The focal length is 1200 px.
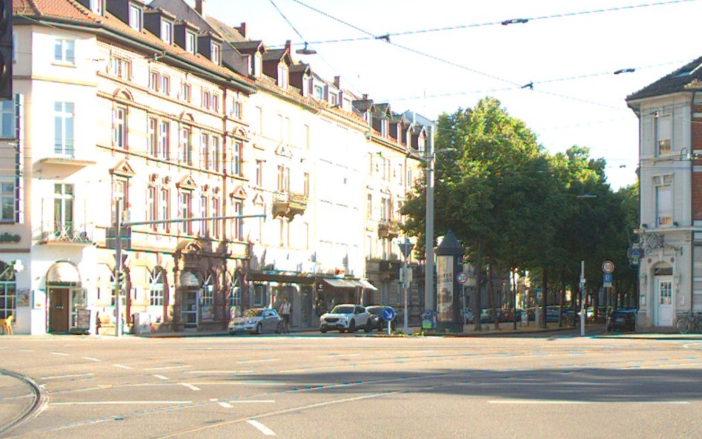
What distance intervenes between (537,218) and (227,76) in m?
20.6

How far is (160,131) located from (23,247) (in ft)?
37.7

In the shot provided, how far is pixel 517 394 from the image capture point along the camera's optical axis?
17587mm

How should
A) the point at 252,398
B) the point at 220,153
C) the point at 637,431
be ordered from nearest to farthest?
the point at 637,431, the point at 252,398, the point at 220,153

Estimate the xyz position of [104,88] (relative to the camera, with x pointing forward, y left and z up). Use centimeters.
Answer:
(6147, 1227, 621)

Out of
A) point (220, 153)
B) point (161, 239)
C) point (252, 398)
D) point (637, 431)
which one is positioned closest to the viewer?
point (637, 431)

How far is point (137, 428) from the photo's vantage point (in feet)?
42.5

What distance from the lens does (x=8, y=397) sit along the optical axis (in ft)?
57.0

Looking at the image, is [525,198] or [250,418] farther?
[525,198]

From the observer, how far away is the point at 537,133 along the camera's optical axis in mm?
71332

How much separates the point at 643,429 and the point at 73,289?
4947 cm

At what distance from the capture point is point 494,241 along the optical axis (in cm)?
7436

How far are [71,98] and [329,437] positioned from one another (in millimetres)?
49823

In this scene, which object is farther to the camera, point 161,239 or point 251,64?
point 251,64

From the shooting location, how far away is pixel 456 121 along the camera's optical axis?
70.8m

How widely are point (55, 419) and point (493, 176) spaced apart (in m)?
55.4

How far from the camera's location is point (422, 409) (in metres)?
15.3

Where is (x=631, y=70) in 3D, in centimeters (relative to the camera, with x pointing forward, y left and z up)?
(2241, -527, 268)

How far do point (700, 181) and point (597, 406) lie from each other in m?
43.4

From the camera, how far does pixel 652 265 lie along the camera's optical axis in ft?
192

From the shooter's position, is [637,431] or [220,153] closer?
[637,431]

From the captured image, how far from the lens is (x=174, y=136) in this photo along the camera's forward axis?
68.6 metres

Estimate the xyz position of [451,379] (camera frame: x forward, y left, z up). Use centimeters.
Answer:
(2037, -171, -261)
